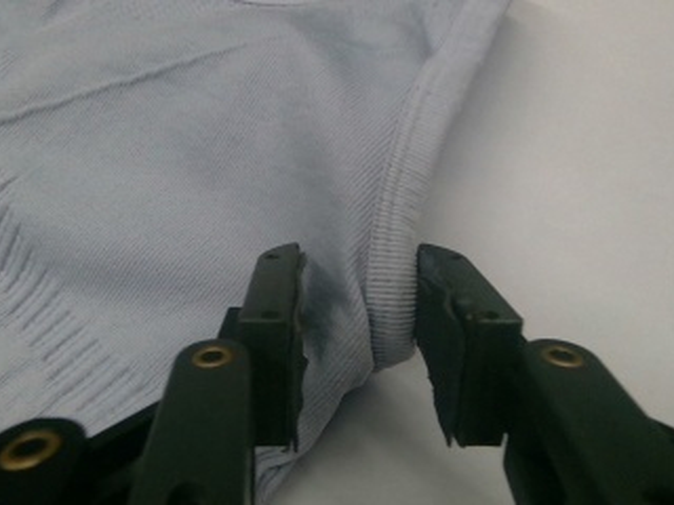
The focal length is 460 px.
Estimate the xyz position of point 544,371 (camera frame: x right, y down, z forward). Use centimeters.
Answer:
(2.9, 1.7, 6.5)

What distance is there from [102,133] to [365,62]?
0.105 m

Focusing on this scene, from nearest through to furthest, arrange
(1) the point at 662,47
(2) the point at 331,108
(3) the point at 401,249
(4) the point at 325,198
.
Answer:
(3) the point at 401,249 → (4) the point at 325,198 → (2) the point at 331,108 → (1) the point at 662,47

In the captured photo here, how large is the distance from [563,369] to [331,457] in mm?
75

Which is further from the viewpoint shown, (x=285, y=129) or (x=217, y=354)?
(x=285, y=129)

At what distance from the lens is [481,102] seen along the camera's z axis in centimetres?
18.7

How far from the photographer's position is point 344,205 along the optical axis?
0.408ft

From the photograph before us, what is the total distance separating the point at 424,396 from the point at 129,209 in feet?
0.365

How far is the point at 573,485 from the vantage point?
52 mm

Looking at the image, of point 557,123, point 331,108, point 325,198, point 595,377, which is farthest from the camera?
point 557,123

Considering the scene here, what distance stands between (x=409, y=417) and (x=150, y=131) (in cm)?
13.7

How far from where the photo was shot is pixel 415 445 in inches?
4.83

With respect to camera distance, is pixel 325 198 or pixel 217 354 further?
pixel 325 198

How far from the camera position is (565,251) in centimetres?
15.3

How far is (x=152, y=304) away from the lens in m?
0.128

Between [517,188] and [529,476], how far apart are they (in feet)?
0.394

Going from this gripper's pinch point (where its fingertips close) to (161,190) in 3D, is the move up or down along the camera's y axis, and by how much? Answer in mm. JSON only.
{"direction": "up", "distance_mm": 28}

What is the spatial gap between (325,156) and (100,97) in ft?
0.338

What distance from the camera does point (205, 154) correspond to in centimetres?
16.6

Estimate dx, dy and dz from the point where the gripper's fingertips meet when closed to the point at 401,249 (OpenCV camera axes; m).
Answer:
(0.009, -0.007, -0.015)

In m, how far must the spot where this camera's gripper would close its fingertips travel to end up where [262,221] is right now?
0.046

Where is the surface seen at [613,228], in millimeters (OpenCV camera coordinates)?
(94, -8, 158)

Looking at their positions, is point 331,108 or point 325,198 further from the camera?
point 331,108

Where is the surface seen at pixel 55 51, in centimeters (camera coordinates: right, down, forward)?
(-12.4, -8.8, 19.5)

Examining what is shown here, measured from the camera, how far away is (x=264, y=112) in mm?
173

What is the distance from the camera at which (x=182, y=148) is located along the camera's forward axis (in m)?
0.168

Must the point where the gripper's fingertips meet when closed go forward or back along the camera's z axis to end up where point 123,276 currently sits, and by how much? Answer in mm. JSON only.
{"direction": "forward", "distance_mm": 21}
